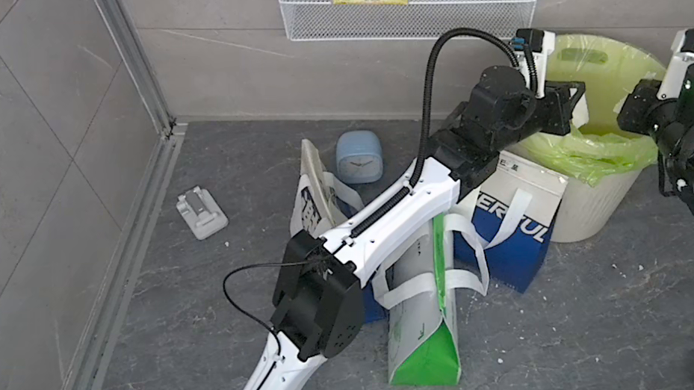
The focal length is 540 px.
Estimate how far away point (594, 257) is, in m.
1.012
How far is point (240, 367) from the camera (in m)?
0.881
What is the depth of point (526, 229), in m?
0.850
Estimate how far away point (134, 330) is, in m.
0.922
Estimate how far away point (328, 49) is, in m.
1.117
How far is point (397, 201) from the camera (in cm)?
62.1
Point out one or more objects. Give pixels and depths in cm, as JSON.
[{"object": "small grey white device", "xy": [198, 208], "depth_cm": 106.0}]
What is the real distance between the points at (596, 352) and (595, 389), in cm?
6.0
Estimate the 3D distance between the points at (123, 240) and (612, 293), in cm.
94.7
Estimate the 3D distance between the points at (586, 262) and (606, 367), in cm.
19.4
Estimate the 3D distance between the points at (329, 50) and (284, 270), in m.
0.631
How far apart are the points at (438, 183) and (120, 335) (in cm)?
63.8
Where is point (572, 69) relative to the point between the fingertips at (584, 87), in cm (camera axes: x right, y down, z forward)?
3.5, -5.5, 16.2
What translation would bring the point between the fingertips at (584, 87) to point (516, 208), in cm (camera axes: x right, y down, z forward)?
-9.6, 18.3, 2.3
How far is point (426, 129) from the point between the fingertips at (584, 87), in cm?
29.0
